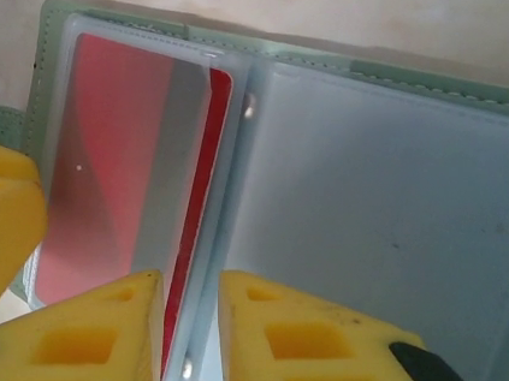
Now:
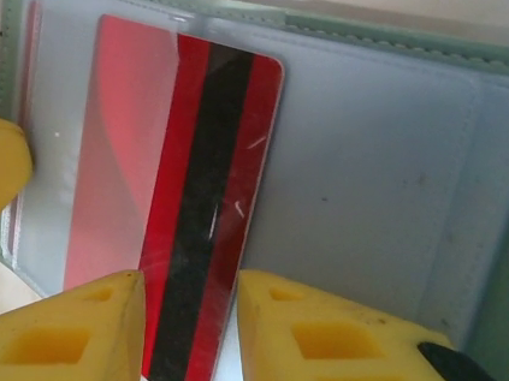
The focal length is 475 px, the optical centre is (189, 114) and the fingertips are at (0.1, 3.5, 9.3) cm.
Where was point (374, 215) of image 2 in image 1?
[450, 262]
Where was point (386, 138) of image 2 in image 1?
[462, 186]
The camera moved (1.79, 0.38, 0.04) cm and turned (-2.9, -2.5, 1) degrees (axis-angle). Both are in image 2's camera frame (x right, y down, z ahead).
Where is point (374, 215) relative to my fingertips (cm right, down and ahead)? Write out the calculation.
Match in image 1: (450, 262)
Lens distortion: small
Without the rotation = (450, 262) rotated by (2.9, 2.5, -1) degrees = (476, 235)
Shift in x = 476 − 374 = 102 px
Pixels from centre = 476 − 189 = 287 px
Depth = (focal length × move right − pixels from centre × move ahead) / shift = (475 × 1.79 − 287 × 0.04) / 102 = (850.25 − 11.48) / 102 = 838.77 / 102 = 8.2 cm
Right of the camera = (x − centre x) × depth / focal length = (374 − 189) × 8.2 / 475 = 3.2 cm
Down from the camera = (y − centre y) × depth / focal length = (215 − 114) × 8.2 / 475 = 1.7 cm
Offset = (right, down, depth) − fingertips = (3.2, 1.7, 8.2) − (0.1, 3.5, 9.3) = (3.1, -1.8, -1.1) cm
Between the fingers? no
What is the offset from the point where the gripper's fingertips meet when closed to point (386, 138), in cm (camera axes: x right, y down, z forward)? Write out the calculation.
Match in image 1: (462, 186)
Lens distortion: small
Without the rotation = (462, 186) rotated by (2.9, 2.5, -1) degrees = (490, 158)
Shift in x = 490 − 386 = 104 px
Pixels from centre = 490 − 189 = 301 px
Depth = (focal length × move right − pixels from centre × move ahead) / shift = (475 × 1.79 − 301 × 0.04) / 104 = (850.25 − 12.04) / 104 = 838.21 / 104 = 8.1 cm
Right of the camera = (x − centre x) × depth / focal length = (386 − 189) × 8.1 / 475 = 3.4 cm
Down from the camera = (y − centre y) × depth / focal length = (138 − 114) × 8.1 / 475 = 0.4 cm
Offset = (right, down, depth) − fingertips = (3.4, 0.4, 8.1) − (0.1, 3.5, 9.3) = (3.3, -3.1, -1.2) cm
Between the fingers? no
